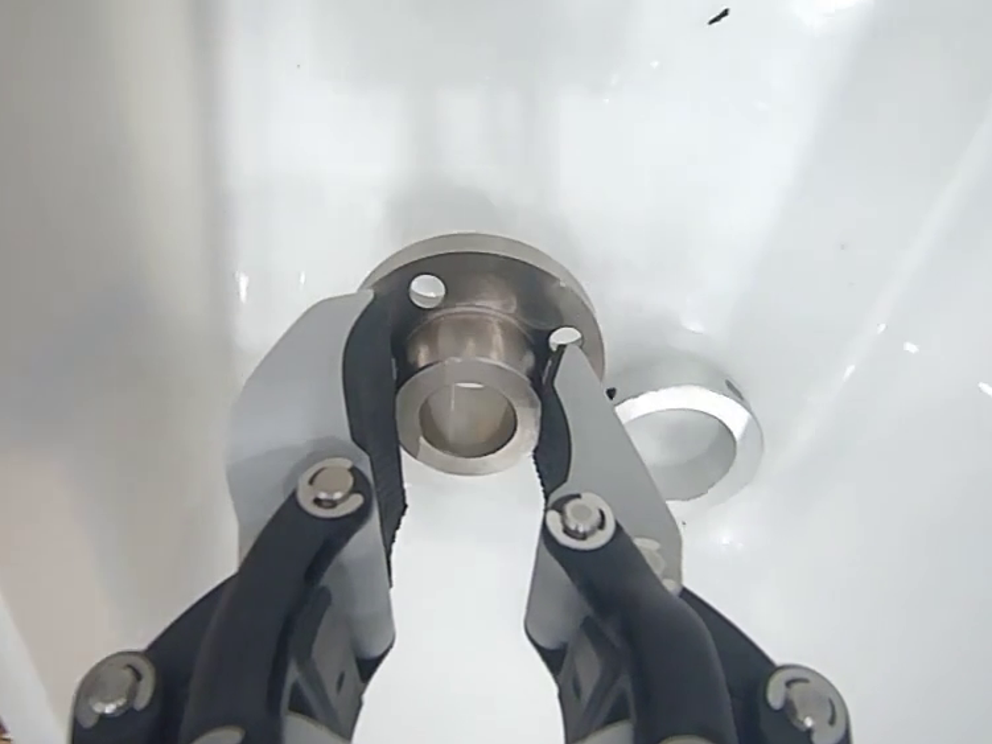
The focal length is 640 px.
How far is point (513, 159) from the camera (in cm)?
14.8
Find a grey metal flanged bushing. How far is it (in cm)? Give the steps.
Position in the image: (478, 309)
Edge pixels: (464, 233), (518, 461)
Apparent size = √((518 − 464)² + (461 − 233)²) = 234 px
True size ≈ 5.0 cm
Depth = focal length × true size / apparent size = 640 × 5.0 / 234 = 13.7 cm
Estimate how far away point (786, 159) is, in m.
0.144
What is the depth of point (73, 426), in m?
0.122
